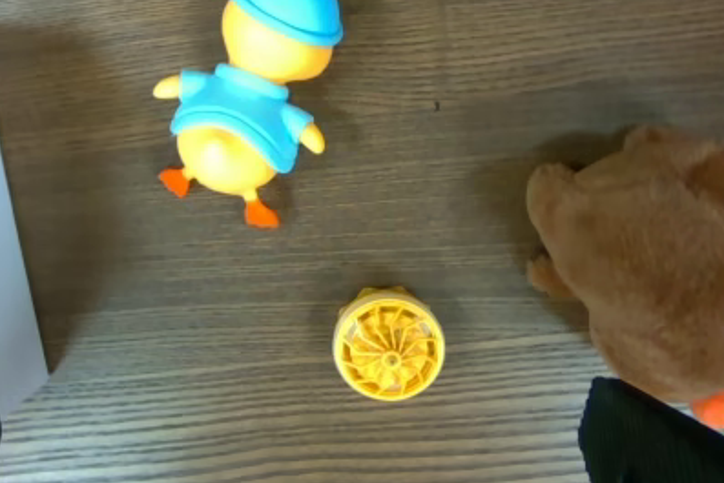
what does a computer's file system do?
It organizes how files are stored and found on a drive.
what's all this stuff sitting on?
a wood-grain surface
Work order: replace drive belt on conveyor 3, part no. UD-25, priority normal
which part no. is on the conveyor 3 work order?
The part number is UD-25.
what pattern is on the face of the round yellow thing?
thin ribs radiating from the center
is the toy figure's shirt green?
no, it's light blue
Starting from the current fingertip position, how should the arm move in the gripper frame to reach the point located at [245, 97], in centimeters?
Using the gripper's own axes, the move from the fingertips to the point located at [245, 97] is 2 centimeters left, 0 centimeters up and 17 centimeters forward.
